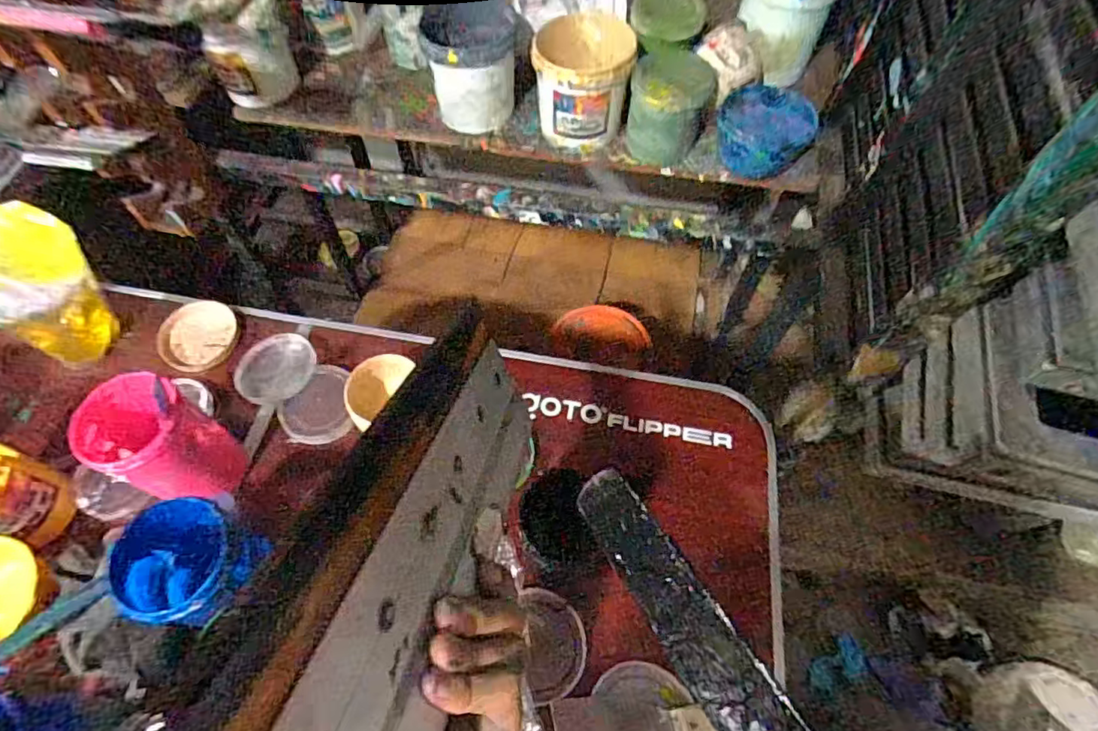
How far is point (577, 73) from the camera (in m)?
0.680
